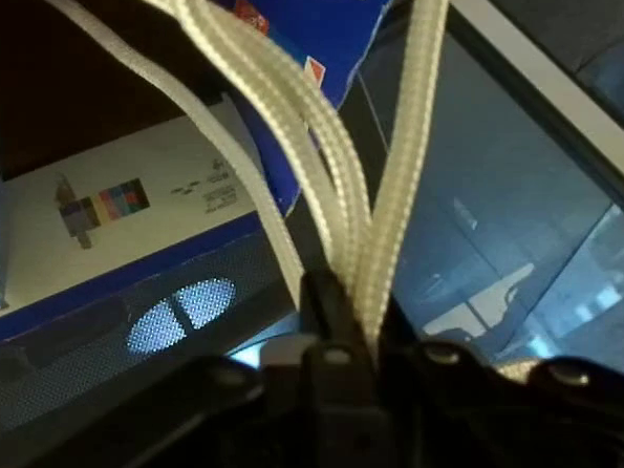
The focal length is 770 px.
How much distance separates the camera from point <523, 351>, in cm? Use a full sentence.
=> Point <523, 351> sits 333 cm from the camera.
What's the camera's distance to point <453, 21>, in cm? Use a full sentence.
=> Looking through the camera, point <453, 21> is about 264 cm away.
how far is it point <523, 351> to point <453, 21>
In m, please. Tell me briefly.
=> Straight-line distance, point <523, 351> to point <453, 21>: 1.43 m.
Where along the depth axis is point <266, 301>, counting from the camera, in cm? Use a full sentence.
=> Seen from the camera, point <266, 301> lies at a depth of 67 cm.
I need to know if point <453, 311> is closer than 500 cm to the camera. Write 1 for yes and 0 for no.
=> 1
